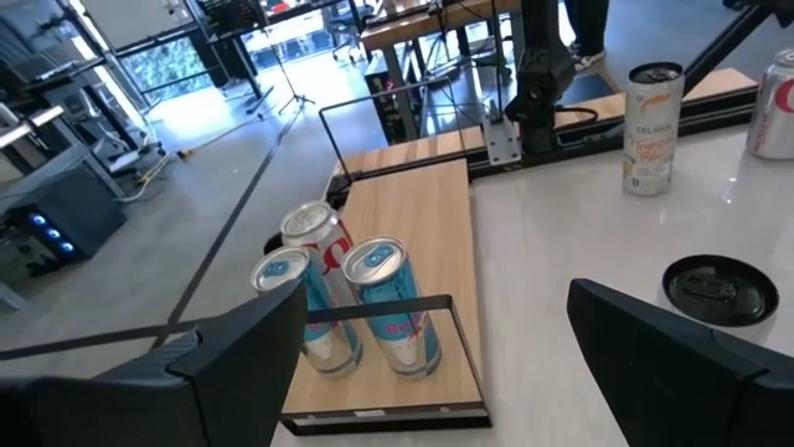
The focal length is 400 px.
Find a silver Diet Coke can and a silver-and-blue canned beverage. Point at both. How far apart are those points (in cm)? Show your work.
Silver Diet Coke can: pixel (771, 142), depth ≈ 49.8 cm
Silver-and-blue canned beverage: pixel (331, 343), depth ≈ 36.9 cm
Offset in the image plane ≈ 56.9 cm
Depth offset = 49.8 − 36.9 = 12.9 cm
Total distance = √(offset in the image plane² + depth offset²) = √(56.9² + 12.9²) = 58.3 cm
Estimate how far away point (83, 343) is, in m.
2.02
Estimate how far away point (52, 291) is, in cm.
255.8
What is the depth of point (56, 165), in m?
2.87
